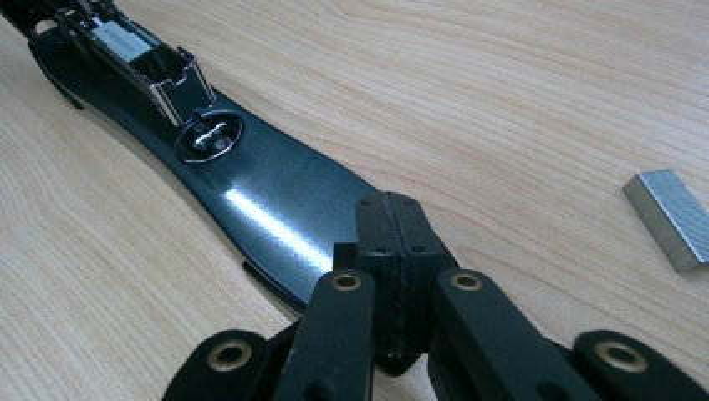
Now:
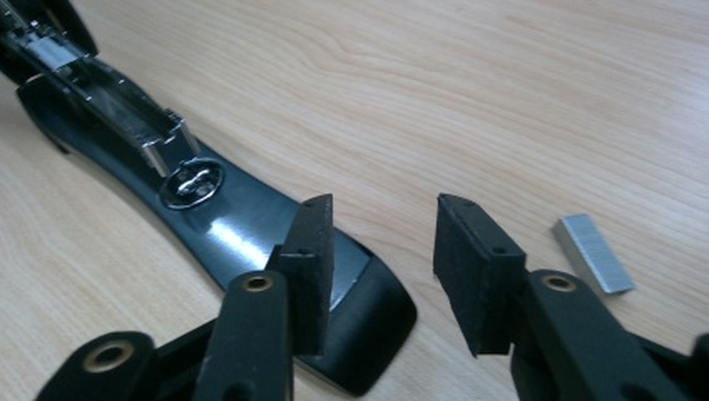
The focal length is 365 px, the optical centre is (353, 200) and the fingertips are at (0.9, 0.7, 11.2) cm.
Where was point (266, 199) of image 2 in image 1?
[291, 154]
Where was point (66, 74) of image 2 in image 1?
[72, 17]
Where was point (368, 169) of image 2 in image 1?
[404, 122]
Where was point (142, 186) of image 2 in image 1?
[156, 140]
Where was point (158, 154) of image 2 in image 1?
[167, 97]
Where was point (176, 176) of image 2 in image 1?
[191, 129]
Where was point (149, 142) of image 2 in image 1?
[157, 83]
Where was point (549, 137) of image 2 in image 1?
[617, 84]
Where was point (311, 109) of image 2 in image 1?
[338, 58]
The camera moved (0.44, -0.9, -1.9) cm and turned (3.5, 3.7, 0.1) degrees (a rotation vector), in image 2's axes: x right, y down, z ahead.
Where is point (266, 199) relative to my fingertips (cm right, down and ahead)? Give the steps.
Match in image 1: (291, 154)
Lens distortion: small
With the camera's turn undone = (291, 154) rotated by (-3.5, -3.7, -0.1) degrees = (267, 176)
Parallax in y = 176 - 199 = -23 px
Pixels from centre = 176 - 200 = -24 px
Depth = (focal length × move down - pixels from centre × move ahead) / parallax = (365 × (-0.9) - (-24) × (-1.9)) / (-23) = (-328.5 - 45.6) / (-23) = -374.1 / (-23) = 16.3 cm
Right of the camera = (x - centre x) × depth / focal length = (266 - 353) × 16.3 / 365 = -3.9 cm
Down from the camera = (y - centre y) × depth / focal length = (199 - 200) × 16.3 / 365 = 0.0 cm
Offset = (right, down, depth) - fingertips = (-3.9, 0.0, 16.3) - (0.9, 0.7, 11.2) = (-4.8, -0.7, 5.1) cm
Would the fingertips close on that exact spot? no
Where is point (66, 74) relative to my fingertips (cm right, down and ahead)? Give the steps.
Match in image 1: (72, 17)
Lens distortion: small
With the camera's turn undone = (72, 17) rotated by (-3.5, -3.7, -0.1) degrees = (41, 36)
Parallax in y = 36 - 74 = -38 px
Pixels from centre = 36 - 200 = -164 px
Depth = (focal length × move down - pixels from centre × move ahead) / parallax = (365 × (-0.9) - (-164) × (-1.9)) / (-38) = (-328.5 - 311.6) / (-38) = -640.1 / (-38) = 16.8 cm
Right of the camera ≈ -13.4 cm
Down from the camera ≈ -5.9 cm
Offset = (right, down, depth) - fingertips = (-13.4, -5.9, 16.8) - (0.9, 0.7, 11.2) = (-14.3, -6.6, 5.6) cm
Would the fingertips close on that exact spot? no
